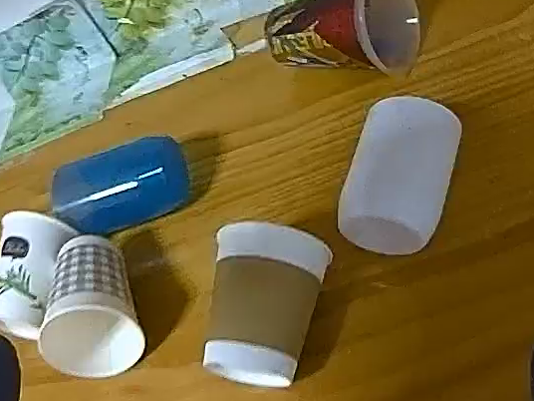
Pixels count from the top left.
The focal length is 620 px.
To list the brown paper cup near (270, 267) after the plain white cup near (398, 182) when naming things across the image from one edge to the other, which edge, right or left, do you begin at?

right

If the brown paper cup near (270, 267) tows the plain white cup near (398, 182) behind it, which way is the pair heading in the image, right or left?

left

